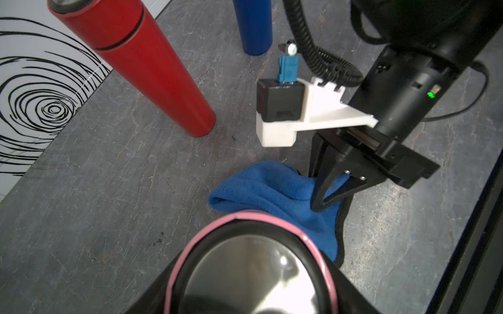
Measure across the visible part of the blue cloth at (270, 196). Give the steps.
True size ≈ 13.3 cm
Opposite edges: (228, 178), (335, 224)
Size in the image = √((335 - 228)² + (224 - 178)²) = 116 px
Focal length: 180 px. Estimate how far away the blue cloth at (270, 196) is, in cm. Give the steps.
Depth = focal length × true size / size in the image = 180 × 13.3 / 116 = 20.6 cm
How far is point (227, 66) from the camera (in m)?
0.37
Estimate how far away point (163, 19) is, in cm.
44.2
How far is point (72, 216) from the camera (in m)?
0.34
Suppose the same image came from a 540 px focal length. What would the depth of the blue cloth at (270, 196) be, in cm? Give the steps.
Depth = focal length × true size / size in the image = 540 × 13.3 / 116 = 61.9 cm
